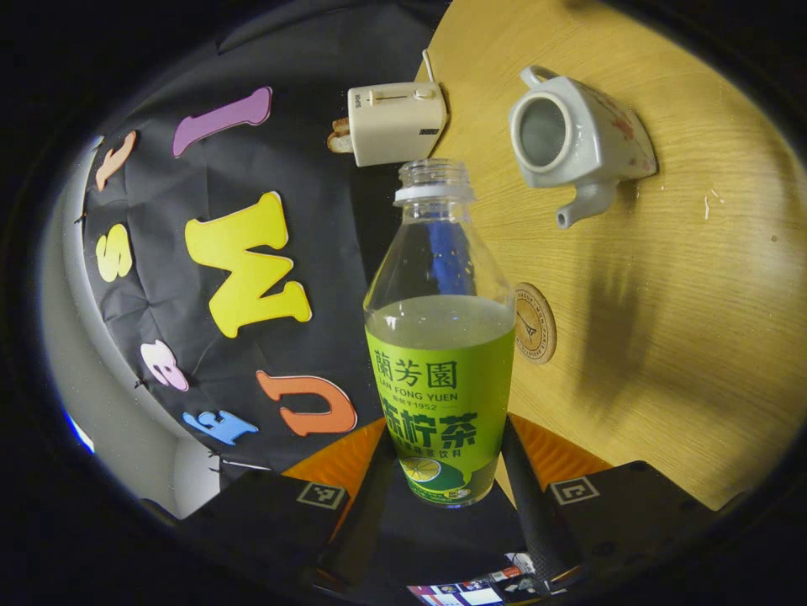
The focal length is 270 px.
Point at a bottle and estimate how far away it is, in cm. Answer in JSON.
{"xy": [438, 300], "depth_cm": 8.6}
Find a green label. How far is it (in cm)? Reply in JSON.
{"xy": [441, 385], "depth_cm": 8.7}
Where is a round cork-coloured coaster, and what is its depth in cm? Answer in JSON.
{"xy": [535, 325], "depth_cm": 26.9}
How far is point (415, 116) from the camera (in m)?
0.286
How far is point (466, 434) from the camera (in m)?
0.097
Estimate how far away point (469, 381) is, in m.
0.088
